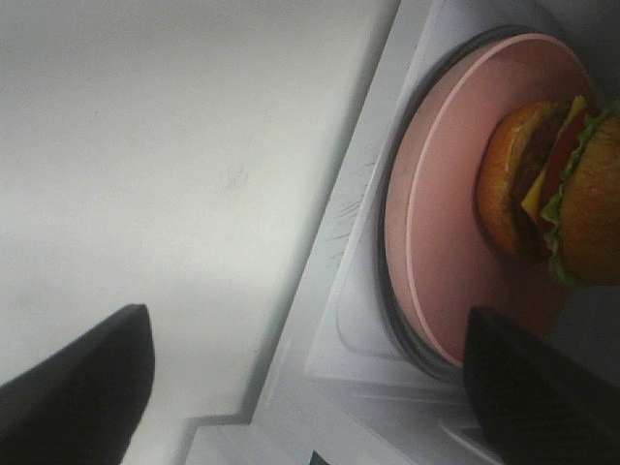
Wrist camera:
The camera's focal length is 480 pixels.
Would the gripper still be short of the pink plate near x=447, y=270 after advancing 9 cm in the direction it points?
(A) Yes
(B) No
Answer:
(A) Yes
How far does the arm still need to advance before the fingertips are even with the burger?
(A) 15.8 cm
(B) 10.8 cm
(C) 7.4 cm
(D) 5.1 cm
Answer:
(A) 15.8 cm
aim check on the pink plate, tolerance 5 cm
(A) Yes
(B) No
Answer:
(B) No
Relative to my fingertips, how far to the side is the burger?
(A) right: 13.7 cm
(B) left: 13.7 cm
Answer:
(A) right: 13.7 cm
